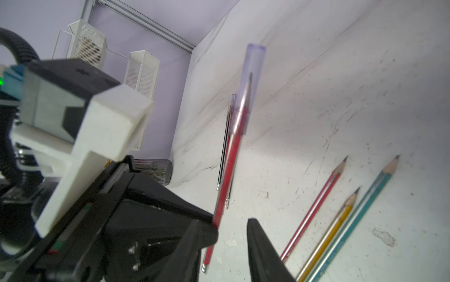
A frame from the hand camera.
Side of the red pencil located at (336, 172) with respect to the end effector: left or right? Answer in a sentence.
To line up with the red pencil located at (336, 172), the gripper must shift right.
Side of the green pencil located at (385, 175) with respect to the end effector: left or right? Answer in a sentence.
To line up with the green pencil located at (385, 175), the gripper must shift right.
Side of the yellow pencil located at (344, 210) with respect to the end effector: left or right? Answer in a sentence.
To line up with the yellow pencil located at (344, 210), the gripper must shift right.
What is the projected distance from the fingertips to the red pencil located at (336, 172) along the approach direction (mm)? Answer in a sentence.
Measured along the approach axis, the fingertips are short of the red pencil located at (336, 172) by 74mm.
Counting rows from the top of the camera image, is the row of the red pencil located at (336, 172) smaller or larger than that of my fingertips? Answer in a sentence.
The row number is smaller for the red pencil located at (336, 172).
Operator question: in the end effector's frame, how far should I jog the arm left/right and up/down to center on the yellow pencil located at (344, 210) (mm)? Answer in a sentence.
The sideways and vertical offset from the gripper's axis to the yellow pencil located at (344, 210) is 122mm to the right and 44mm down.
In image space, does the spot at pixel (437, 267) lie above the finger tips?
No.
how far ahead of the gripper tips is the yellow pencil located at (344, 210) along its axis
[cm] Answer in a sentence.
For the fingertips to be even with the yellow pencil located at (344, 210), the arm must advance 4.9cm.
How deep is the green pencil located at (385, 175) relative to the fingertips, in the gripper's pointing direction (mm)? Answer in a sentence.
The forward offset of the green pencil located at (385, 175) from the gripper's fingertips along the gripper's pointing direction is 50mm.
